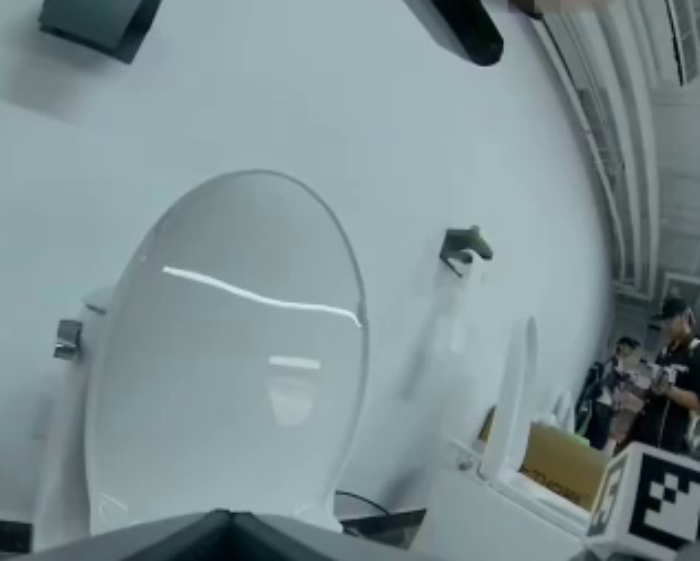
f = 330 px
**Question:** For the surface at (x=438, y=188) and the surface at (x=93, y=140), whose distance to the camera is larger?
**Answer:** surface at (x=438, y=188)

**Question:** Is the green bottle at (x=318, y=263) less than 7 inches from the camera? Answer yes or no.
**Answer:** Green bottle not found

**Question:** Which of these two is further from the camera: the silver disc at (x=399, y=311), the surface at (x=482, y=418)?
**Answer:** No silver disc in this image

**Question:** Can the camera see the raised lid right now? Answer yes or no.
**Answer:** Yes

